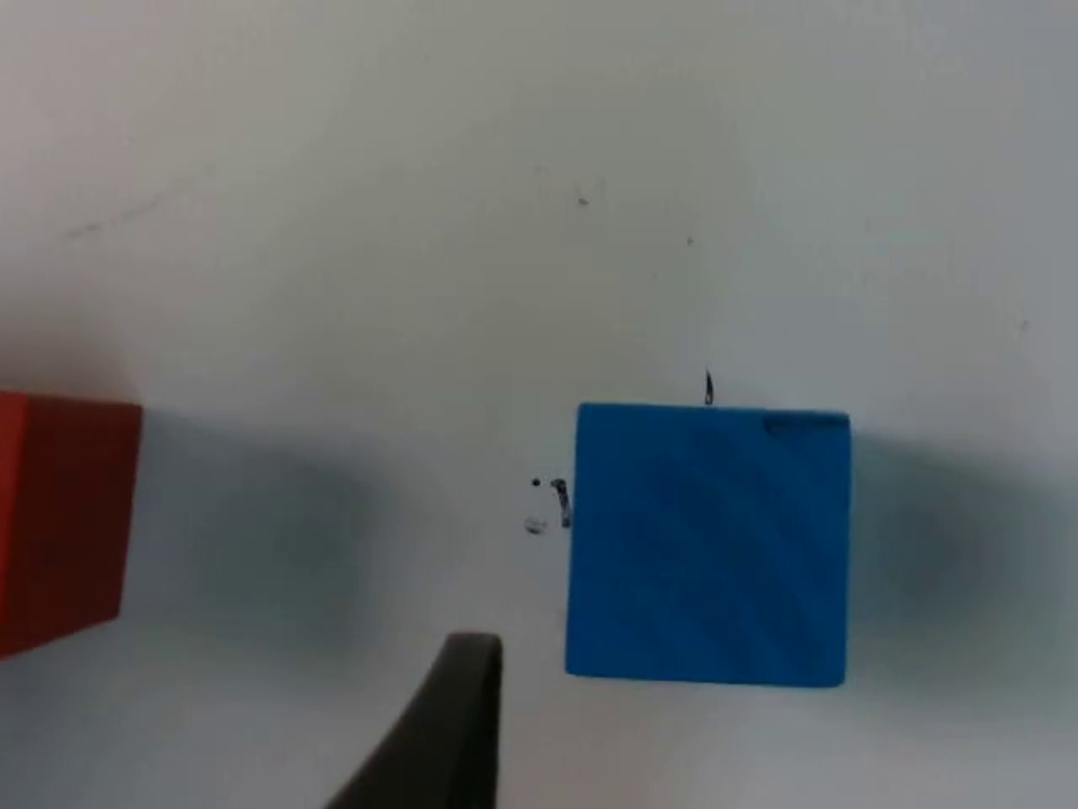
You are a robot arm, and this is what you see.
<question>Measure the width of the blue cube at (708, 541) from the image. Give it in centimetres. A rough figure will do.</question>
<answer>5</answer>
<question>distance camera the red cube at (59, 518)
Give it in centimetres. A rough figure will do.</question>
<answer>21</answer>
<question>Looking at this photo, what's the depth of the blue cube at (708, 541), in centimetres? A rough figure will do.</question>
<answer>18</answer>
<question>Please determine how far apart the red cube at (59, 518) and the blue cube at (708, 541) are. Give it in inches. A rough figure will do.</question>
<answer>5</answer>
